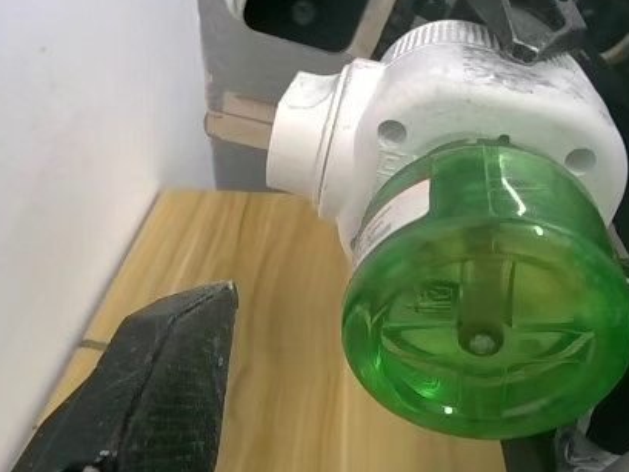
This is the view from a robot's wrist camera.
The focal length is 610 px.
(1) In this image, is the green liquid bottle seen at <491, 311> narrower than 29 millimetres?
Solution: no
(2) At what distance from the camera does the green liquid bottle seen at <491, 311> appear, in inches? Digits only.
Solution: 3.6
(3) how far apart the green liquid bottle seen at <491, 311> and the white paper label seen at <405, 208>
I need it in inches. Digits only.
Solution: 0.8
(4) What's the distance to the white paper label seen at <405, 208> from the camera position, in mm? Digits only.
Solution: 97
